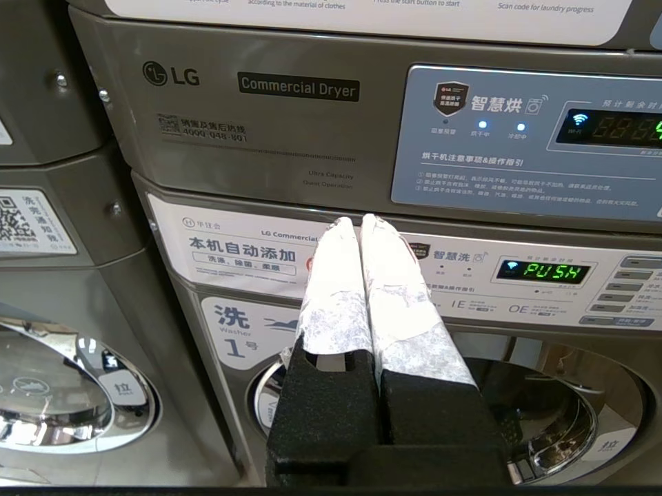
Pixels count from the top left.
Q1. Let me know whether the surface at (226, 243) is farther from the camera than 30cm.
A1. yes

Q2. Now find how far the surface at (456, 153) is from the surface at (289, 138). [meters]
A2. 0.111m

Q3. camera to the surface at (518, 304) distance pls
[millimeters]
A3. 406mm

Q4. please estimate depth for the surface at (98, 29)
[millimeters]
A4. 272mm

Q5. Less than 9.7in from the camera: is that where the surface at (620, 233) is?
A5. no

